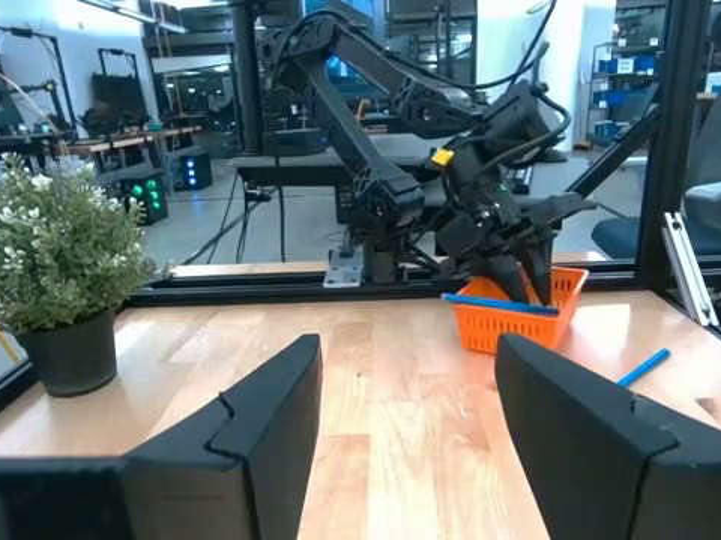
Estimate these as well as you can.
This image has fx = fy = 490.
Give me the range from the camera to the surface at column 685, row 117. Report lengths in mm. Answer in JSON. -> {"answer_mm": 570}
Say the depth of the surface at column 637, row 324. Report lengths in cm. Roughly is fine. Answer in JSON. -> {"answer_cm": 55}
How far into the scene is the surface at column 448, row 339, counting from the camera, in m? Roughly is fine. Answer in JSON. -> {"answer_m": 0.54}
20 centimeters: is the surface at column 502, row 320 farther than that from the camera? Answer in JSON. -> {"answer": true}
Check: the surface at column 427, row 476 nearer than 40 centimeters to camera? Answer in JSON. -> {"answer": true}
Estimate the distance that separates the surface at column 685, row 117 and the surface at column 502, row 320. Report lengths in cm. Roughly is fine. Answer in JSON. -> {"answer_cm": 35}
